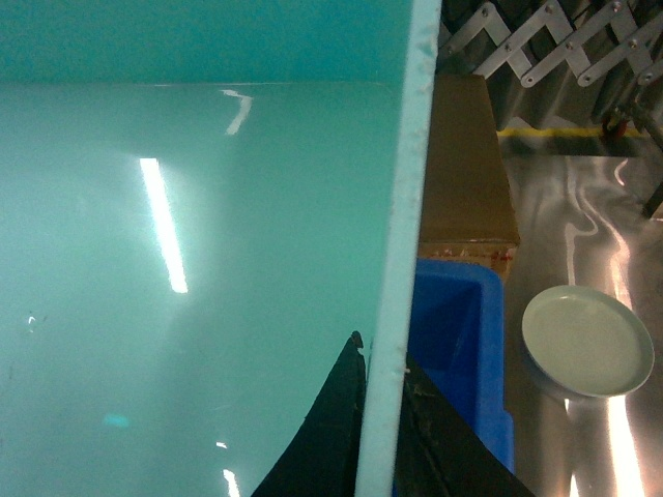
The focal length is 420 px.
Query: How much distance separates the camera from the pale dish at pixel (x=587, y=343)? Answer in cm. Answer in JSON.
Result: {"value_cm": 65.7}
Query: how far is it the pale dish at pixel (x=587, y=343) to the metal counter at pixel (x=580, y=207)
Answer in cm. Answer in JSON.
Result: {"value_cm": 32.7}
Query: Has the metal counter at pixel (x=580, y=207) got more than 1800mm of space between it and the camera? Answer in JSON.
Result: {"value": false}
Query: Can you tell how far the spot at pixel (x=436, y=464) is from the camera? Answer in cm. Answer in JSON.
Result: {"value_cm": 6.5}
